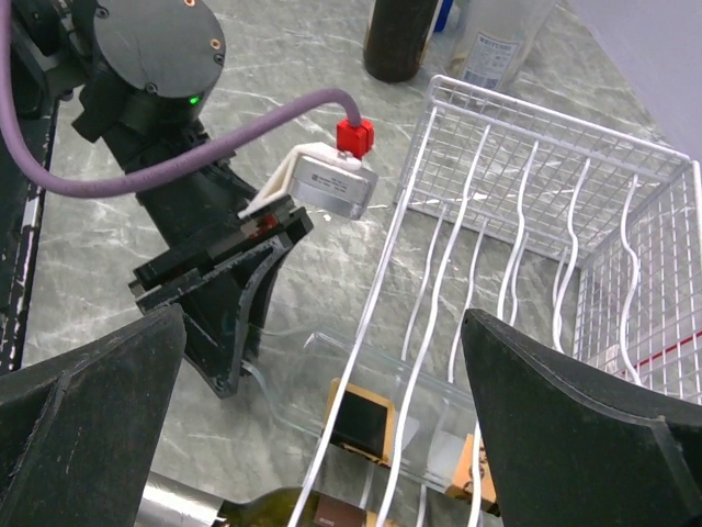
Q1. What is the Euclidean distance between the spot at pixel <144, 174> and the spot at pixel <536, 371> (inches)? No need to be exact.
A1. 8 in

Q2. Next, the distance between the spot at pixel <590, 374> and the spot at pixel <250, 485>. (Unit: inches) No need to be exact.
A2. 12 in

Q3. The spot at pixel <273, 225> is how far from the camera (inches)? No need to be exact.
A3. 11 in

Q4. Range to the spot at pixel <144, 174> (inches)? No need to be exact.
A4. 9 in

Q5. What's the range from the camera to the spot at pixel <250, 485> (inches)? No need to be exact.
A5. 13 in

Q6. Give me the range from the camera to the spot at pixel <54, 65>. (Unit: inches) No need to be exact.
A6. 10 in

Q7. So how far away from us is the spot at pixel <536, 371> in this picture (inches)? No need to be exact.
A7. 4 in

